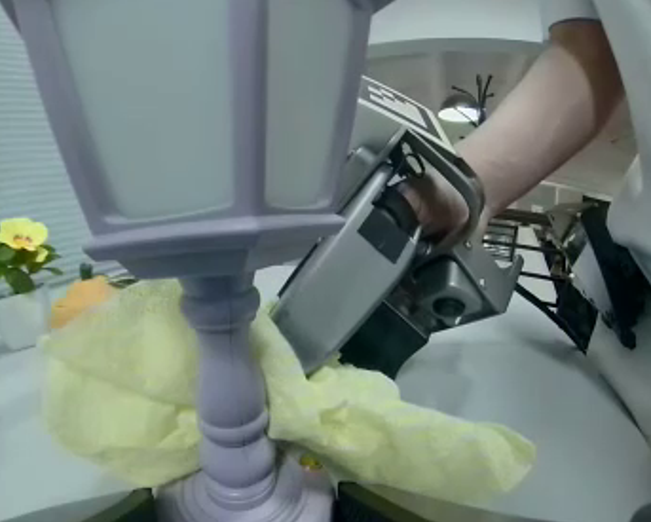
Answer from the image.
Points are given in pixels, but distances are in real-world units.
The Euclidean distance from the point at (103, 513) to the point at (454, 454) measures 10.9 centimetres.
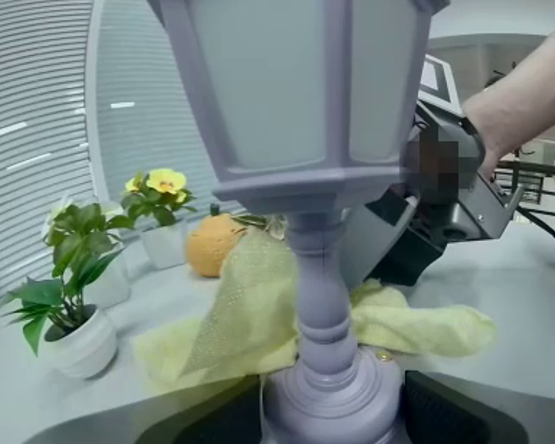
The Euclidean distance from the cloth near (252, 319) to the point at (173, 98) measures 91.9 centimetres.
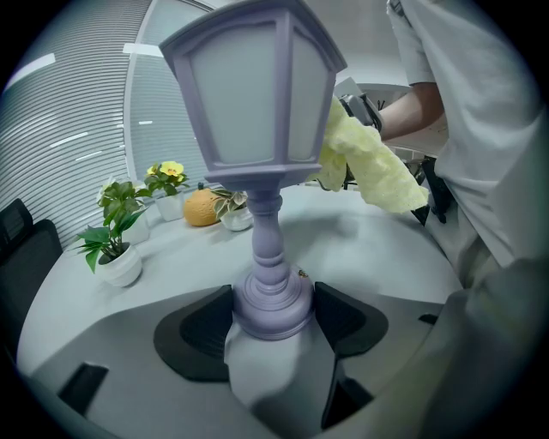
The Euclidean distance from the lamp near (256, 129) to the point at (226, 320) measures 10.5 centimetres.
